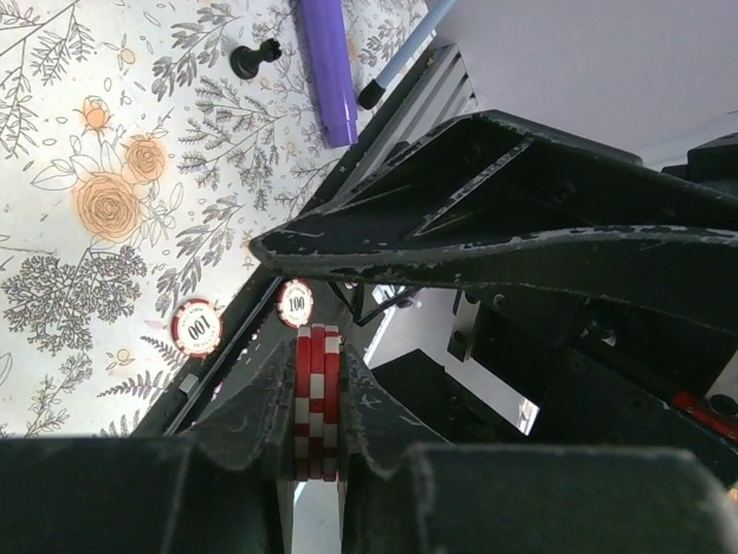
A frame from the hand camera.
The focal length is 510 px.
How far must you still advance to be level with the small black knob at (245, 58)? Use a full sentence. -> The remaining forward travel before the fingers are even with the small black knob at (245, 58) is 29.5 centimetres.
